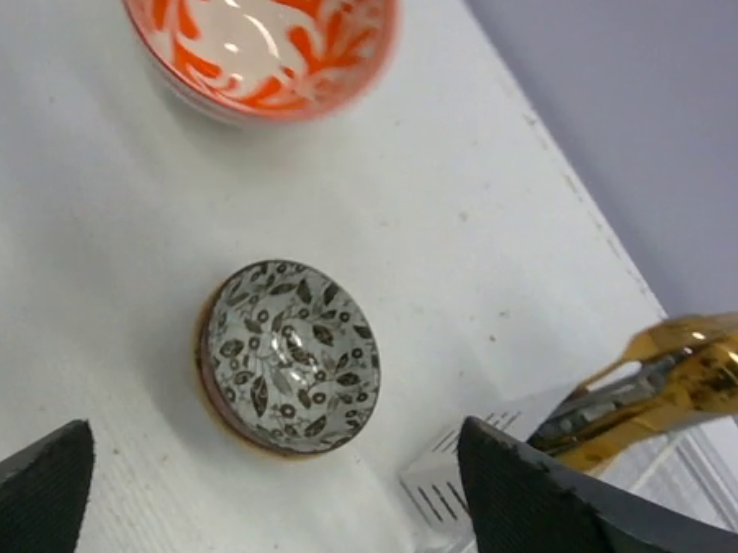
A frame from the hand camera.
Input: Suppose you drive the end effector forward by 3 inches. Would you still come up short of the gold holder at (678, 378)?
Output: Yes.
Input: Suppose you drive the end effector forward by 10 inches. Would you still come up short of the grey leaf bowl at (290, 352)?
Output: No.
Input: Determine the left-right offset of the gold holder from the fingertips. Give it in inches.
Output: Right by 8.6 inches.
